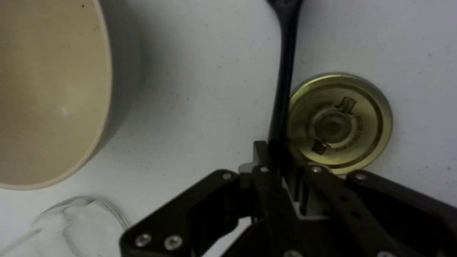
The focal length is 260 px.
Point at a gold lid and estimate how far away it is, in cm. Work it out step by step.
Position in the image: (360, 143)
Edges: (289, 104), (388, 140)
Apparent size = √((388 − 289)² + (140 − 104)²) = 105 px
Actual size ≈ 6.4 cm
Depth = focal length × actual size ÷ apparent size = 260 × 6.4 ÷ 105 = 15.8 cm
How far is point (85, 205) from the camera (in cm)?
22.7
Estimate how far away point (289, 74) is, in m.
0.163
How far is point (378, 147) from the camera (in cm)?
16.3
